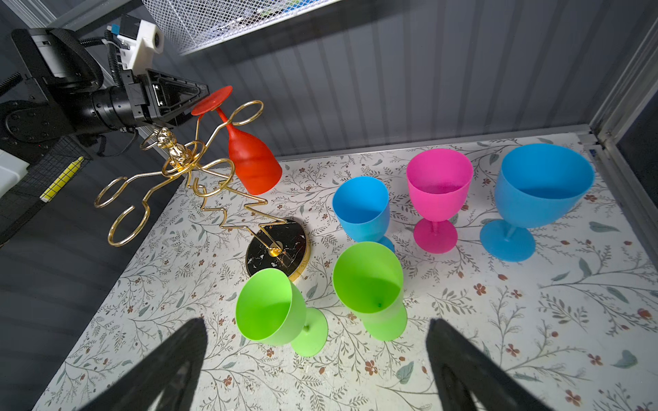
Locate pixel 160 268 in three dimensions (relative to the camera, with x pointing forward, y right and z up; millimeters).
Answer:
(640, -433, -176)

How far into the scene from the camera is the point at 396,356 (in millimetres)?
355

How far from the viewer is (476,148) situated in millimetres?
519

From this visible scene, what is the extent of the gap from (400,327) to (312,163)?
1.475 ft

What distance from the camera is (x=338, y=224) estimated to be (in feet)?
1.739

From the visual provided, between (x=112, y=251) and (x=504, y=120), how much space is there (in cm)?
112.1

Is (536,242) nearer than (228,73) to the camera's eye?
Yes

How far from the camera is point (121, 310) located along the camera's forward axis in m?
0.599

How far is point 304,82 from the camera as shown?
56.2 cm

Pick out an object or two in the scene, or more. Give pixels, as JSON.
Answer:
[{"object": "gold wire wine glass rack", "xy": [278, 249]}, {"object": "red wine glass", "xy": [253, 163]}]

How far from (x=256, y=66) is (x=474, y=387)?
2.084 feet

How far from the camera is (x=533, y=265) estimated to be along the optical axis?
0.361 m

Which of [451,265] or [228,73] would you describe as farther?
[228,73]

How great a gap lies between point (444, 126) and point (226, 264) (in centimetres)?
62.6

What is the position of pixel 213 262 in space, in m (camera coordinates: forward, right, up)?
(0.588, -0.263, -0.149)

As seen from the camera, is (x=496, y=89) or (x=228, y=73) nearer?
(x=496, y=89)

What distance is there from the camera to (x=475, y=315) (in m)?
0.350

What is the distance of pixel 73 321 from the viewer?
2.059 ft
